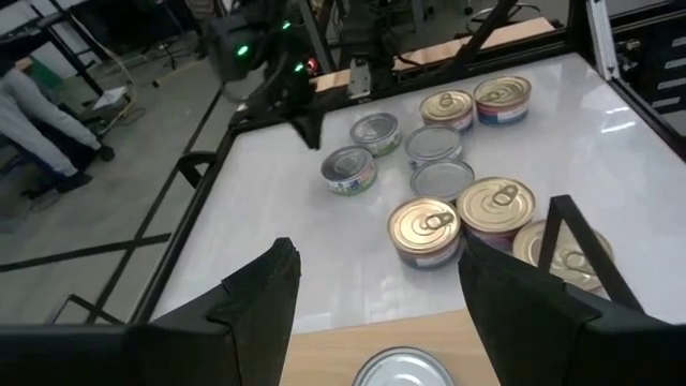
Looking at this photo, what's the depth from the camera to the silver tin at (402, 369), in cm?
28.9cm
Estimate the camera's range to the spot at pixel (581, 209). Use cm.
42.0cm
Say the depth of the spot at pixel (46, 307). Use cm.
201.2cm
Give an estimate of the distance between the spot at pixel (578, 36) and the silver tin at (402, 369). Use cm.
66.9cm
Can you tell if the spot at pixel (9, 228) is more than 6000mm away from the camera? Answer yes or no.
No
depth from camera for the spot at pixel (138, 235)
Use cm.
222.8cm
